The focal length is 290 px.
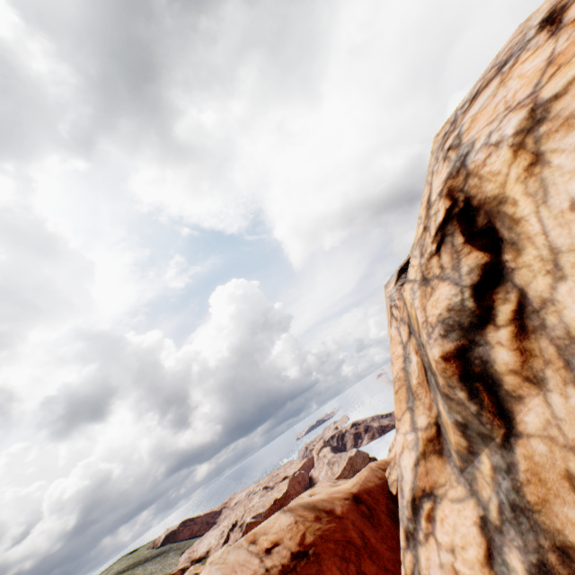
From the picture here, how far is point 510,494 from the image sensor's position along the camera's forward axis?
360cm

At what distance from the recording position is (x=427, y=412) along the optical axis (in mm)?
5449

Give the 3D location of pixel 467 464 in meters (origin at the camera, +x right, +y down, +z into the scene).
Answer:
(2.69, 2.64, 4.30)

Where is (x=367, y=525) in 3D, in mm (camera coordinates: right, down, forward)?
(2939, 8685, 10508)

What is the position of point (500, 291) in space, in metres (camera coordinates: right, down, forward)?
(3.06, 0.06, 4.12)

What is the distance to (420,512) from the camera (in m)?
4.94

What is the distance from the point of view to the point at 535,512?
3.29 metres

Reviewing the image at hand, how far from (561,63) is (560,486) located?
16.4ft

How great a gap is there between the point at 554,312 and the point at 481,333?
94 cm

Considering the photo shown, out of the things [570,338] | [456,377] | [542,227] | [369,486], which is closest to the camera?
[570,338]

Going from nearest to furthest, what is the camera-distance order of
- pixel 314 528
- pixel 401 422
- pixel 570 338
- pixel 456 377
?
pixel 570 338, pixel 456 377, pixel 401 422, pixel 314 528

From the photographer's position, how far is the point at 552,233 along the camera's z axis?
346 centimetres

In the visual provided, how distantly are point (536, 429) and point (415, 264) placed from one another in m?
3.27

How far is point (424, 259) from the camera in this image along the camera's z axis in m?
5.58

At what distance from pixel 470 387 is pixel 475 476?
4.14ft

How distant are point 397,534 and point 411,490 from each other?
7.67 metres

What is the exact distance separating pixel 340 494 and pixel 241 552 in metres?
4.22

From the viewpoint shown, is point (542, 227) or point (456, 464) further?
point (456, 464)

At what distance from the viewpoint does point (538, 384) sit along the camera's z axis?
3.52 m

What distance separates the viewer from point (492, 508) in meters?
3.79

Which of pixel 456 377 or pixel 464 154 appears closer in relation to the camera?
pixel 456 377

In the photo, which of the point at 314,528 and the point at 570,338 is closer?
the point at 570,338

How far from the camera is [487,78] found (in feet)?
17.4
